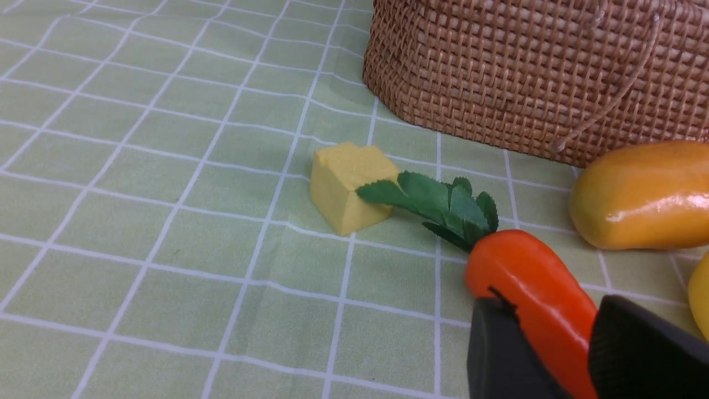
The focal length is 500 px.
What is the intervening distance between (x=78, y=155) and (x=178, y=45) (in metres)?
0.134

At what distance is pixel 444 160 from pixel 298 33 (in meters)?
0.179

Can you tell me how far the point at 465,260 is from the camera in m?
0.272

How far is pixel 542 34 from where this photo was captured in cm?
29.6

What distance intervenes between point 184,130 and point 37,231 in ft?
0.332

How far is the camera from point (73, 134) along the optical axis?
0.290 m

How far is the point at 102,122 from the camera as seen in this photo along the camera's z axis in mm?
301

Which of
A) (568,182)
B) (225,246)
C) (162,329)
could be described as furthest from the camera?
(568,182)

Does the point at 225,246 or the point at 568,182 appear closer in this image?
the point at 225,246

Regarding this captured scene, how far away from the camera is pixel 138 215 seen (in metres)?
0.256

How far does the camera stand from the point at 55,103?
1.005ft

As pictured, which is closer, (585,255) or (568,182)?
(585,255)

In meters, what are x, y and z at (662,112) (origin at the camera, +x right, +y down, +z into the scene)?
(0.190, -0.058, 0.314)

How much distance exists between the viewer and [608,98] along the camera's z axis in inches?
12.34

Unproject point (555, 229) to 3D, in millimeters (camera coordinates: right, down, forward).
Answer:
(119, 14, 301)

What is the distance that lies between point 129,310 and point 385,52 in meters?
0.229

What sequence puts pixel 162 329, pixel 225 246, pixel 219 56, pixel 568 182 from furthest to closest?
pixel 219 56 > pixel 568 182 > pixel 225 246 > pixel 162 329

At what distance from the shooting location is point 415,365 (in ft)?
0.730

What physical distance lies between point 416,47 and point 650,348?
0.851 feet

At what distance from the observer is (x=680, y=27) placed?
278 millimetres

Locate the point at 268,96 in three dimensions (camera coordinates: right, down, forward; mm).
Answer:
(-62, -76, 347)

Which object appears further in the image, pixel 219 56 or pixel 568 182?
pixel 219 56

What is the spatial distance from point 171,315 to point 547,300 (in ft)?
0.530
